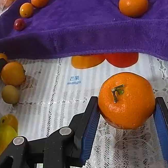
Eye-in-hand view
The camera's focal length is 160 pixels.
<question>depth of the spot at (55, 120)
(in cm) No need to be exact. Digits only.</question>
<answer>16</answer>
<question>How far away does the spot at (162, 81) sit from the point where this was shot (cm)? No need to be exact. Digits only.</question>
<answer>14</answer>
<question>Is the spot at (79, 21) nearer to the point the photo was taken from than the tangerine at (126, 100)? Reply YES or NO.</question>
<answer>NO.</answer>
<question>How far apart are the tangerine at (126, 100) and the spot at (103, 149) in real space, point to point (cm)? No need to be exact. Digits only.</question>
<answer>6</answer>
